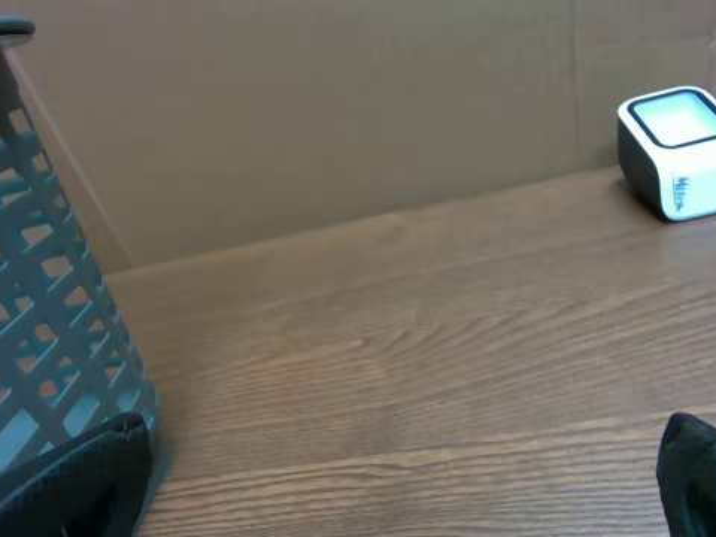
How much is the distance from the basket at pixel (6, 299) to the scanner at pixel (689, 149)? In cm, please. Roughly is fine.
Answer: 50 cm.
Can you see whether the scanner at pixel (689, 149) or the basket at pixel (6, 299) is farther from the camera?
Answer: The scanner.
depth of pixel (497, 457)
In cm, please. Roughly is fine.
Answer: 28 cm.
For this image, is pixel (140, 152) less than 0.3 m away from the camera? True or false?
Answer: False.
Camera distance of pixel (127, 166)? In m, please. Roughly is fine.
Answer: 0.65 m.
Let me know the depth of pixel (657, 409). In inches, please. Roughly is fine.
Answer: 11 in.
